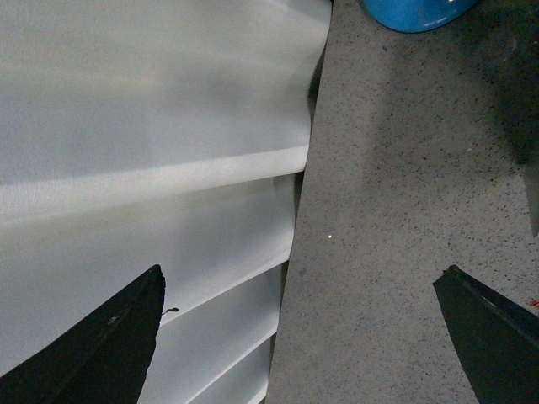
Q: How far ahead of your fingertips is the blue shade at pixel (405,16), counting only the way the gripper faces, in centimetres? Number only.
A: 31
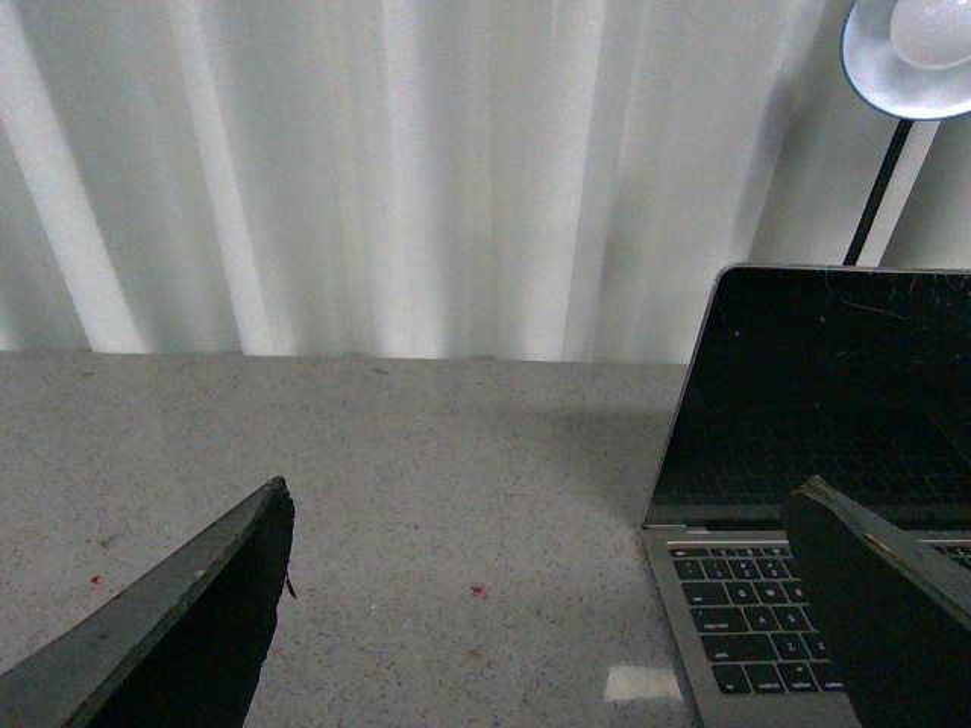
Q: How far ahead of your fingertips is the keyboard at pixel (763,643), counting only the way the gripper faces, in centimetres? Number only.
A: 15
